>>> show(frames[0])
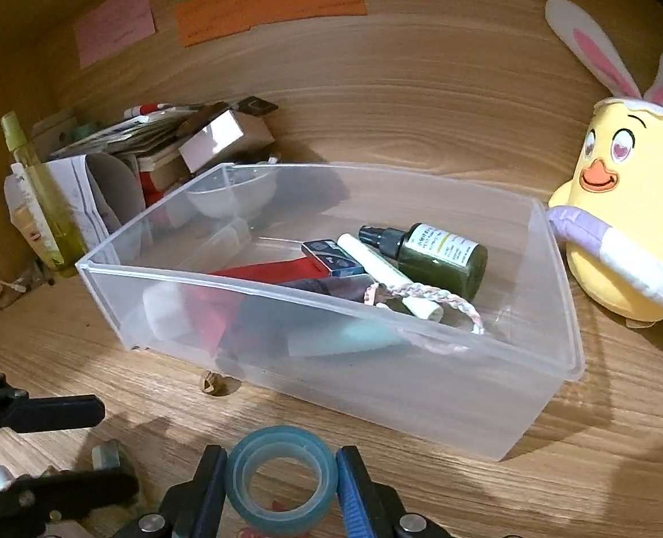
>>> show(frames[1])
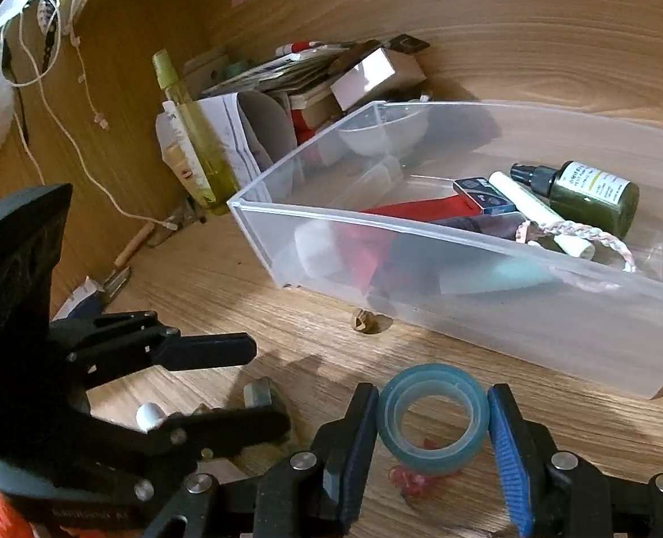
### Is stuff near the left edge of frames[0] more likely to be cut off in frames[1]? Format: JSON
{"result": "no"}

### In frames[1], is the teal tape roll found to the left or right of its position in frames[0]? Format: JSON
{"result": "right"}

